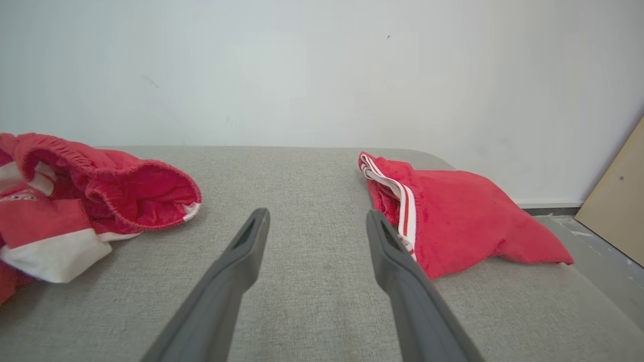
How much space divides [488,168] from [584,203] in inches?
19.62

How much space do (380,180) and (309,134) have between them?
0.403 m

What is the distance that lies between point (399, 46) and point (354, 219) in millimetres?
496

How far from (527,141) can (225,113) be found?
89.5 cm

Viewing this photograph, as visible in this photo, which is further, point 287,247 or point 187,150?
point 187,150

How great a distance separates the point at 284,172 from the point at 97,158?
200 mm

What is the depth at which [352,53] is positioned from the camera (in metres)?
0.576

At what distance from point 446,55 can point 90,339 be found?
2.504ft

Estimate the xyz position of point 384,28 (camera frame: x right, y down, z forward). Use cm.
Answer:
(14.3, -34.5, 55.9)

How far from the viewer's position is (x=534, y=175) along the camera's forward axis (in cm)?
83.6

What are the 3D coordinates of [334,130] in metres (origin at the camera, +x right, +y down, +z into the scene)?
(0.035, -0.133, 0.669)

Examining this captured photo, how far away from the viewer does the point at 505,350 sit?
0.574 feet

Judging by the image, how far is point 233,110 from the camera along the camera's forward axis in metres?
0.612

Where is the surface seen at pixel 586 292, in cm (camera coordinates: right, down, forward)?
(25.8, 11.0, 22.6)

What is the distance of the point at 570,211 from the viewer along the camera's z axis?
0.943m

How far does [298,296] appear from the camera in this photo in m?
0.193

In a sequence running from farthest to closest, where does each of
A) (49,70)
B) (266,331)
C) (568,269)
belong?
1. (49,70)
2. (568,269)
3. (266,331)

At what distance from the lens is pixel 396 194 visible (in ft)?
0.908

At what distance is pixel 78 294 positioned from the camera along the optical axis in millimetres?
175

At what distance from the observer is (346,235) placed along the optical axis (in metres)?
0.250

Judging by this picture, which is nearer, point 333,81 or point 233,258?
point 233,258

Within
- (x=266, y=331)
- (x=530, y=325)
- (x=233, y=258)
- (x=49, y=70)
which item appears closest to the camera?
(x=233, y=258)
